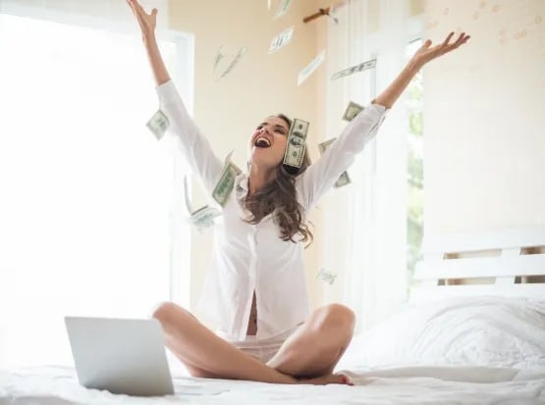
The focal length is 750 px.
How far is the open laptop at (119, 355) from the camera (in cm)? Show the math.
Edges: (72, 355), (166, 355)
Physical span ~ 20.7 cm
Span in the image = 166 - 72 = 94 px
Distance = focal length * physical span / span in the image = 750 * 20.7 / 94 = 165.2 cm
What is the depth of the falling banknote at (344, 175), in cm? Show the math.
Edges: (326, 140), (342, 187)
Physical span ~ 19.0 cm
Span in the image = sqrt((342 - 326)**2 + (187 - 140)**2) = 50 px
Distance = focal length * physical span / span in the image = 750 * 19.0 / 50 = 285.0 cm
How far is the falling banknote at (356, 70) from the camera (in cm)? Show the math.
Edges: (331, 78), (376, 62)
Physical span ~ 18.7 cm
Span in the image = sqrt((376 - 331)**2 + (78 - 62)**2) = 48 px
Distance = focal length * physical span / span in the image = 750 * 18.7 / 48 = 292.2 cm
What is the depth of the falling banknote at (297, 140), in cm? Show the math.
Edges: (301, 119), (291, 167)
Physical span ~ 16.6 cm
Span in the image = sqrt((301 - 291)**2 + (167 - 119)**2) = 49 px
Distance = focal length * physical span / span in the image = 750 * 16.6 / 49 = 254.1 cm
